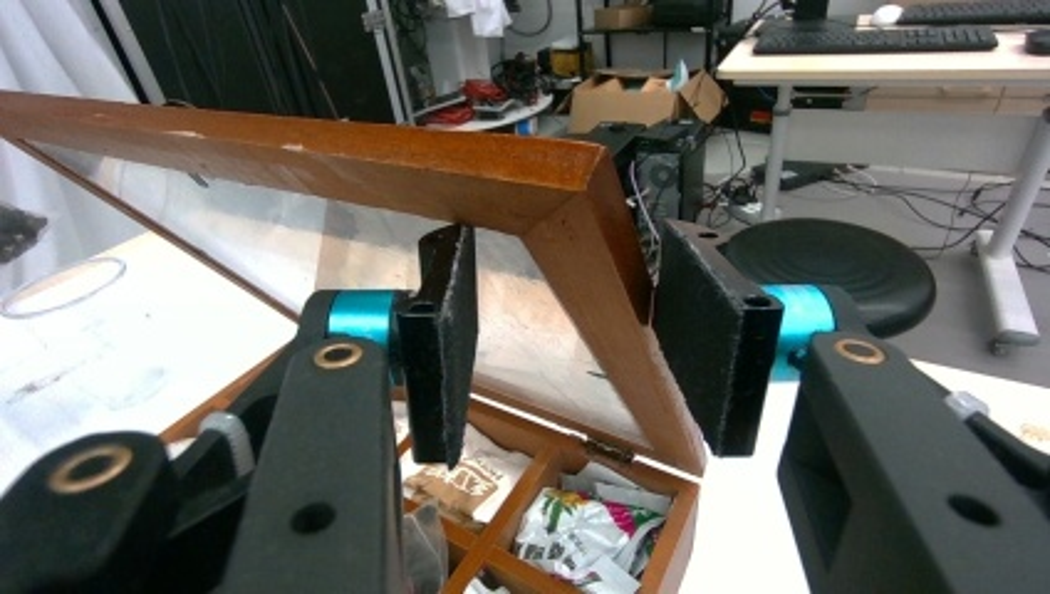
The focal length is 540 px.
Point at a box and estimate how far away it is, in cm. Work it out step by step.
Location: (625, 95)
Edge pixels: (573, 103), (721, 91)
Size in the image = sqrt((721 - 573)^2 + (103 - 91)^2) = 148 px
Physical size ≈ 65.6 cm
Distance = focal length * physical size / size in the image = 540 * 65.6 / 148 = 239.4 cm
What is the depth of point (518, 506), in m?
0.225
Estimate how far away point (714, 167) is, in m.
2.225
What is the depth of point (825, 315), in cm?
8.8
